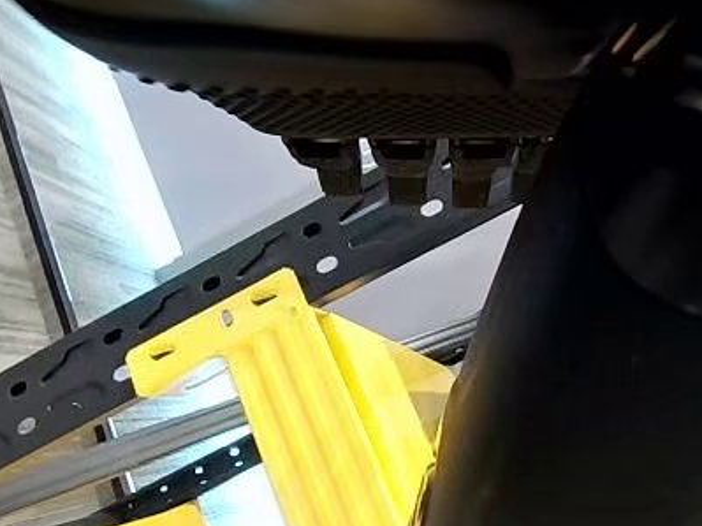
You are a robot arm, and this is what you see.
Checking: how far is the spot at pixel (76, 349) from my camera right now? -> 0.313 meters.
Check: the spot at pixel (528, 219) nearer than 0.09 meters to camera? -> Yes.
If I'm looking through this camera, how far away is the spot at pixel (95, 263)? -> 1.122 meters.
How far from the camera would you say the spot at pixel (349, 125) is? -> 0.076 meters.
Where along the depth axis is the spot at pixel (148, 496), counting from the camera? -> 0.750 meters.
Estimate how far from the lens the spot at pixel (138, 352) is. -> 0.295 meters.
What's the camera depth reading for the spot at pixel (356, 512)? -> 0.218 meters.
